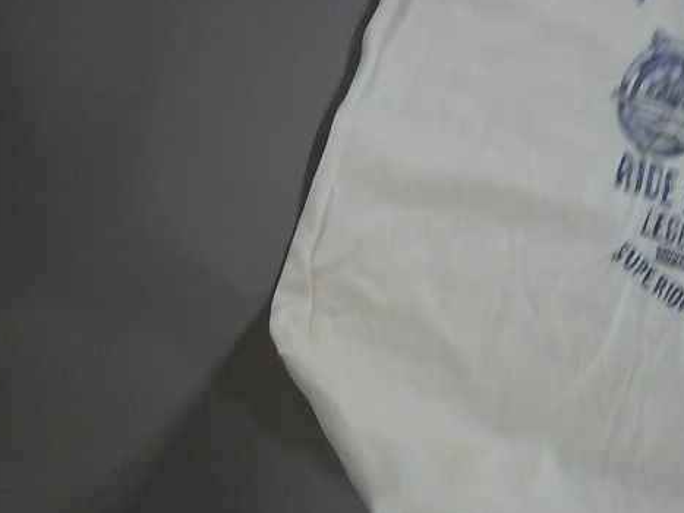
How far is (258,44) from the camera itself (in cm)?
27.9

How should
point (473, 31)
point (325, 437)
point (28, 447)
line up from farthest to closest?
point (473, 31)
point (325, 437)
point (28, 447)

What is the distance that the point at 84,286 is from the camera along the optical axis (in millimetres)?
258

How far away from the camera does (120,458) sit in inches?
10.27

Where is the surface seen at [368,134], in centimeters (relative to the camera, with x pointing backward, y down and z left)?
(-29.1, -5.2, -1.1)

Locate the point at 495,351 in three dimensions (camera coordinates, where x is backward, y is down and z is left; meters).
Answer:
(-0.306, 0.042, -0.068)

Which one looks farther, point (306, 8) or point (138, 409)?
point (306, 8)

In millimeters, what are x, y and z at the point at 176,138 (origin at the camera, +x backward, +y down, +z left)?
(-269, -47, 66)

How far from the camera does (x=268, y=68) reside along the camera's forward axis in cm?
28.0

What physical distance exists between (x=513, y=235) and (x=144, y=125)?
0.546ft

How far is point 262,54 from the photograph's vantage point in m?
0.28

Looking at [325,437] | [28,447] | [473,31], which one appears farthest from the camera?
[473,31]

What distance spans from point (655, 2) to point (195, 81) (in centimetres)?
22.6

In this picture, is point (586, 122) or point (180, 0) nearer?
point (180, 0)

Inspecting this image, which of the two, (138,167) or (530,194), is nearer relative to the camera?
(138,167)

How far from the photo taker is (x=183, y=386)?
26.8 cm

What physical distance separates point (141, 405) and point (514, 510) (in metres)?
0.17

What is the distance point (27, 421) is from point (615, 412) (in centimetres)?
25.4

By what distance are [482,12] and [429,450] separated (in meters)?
0.20

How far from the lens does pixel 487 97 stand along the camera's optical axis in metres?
0.31

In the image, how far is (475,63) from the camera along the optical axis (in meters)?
0.31

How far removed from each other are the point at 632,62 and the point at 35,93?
0.27m

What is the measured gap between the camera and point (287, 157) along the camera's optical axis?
0.28 meters
